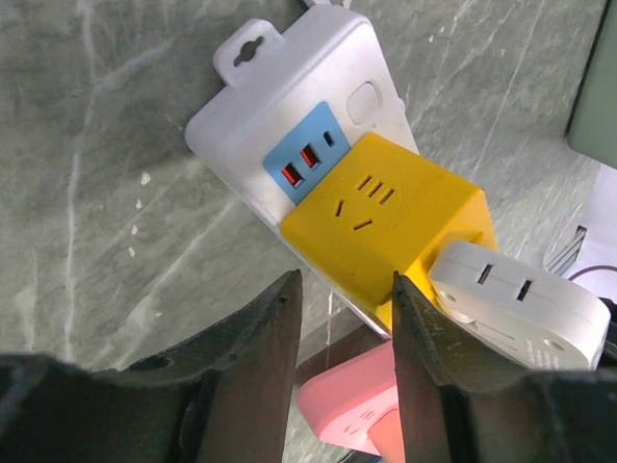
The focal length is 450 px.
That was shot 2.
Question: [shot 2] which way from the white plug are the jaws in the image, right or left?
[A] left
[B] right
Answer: A

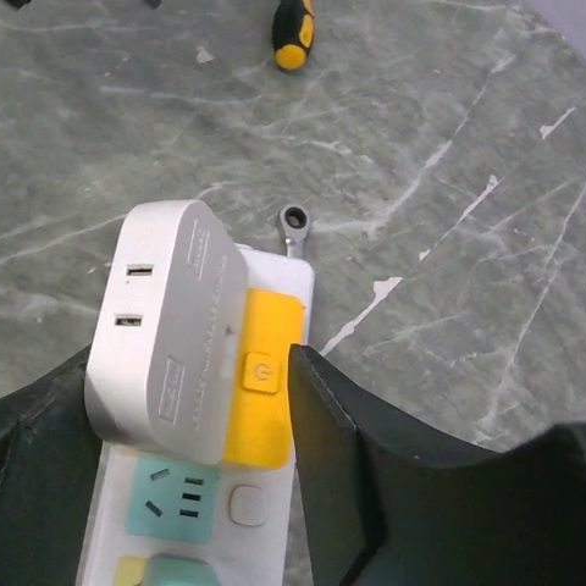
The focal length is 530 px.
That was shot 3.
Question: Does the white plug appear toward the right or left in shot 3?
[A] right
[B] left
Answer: B

